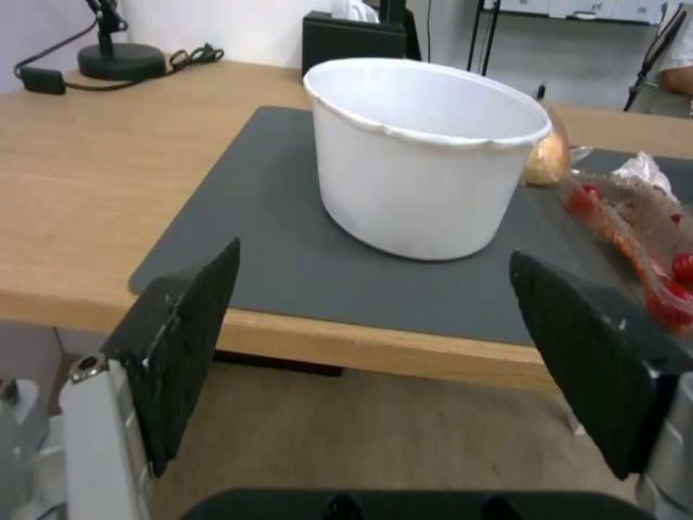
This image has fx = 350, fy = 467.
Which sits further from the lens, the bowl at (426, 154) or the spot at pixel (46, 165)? The spot at pixel (46, 165)
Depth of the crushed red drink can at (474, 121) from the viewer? This photo doesn't show any crushed red drink can.
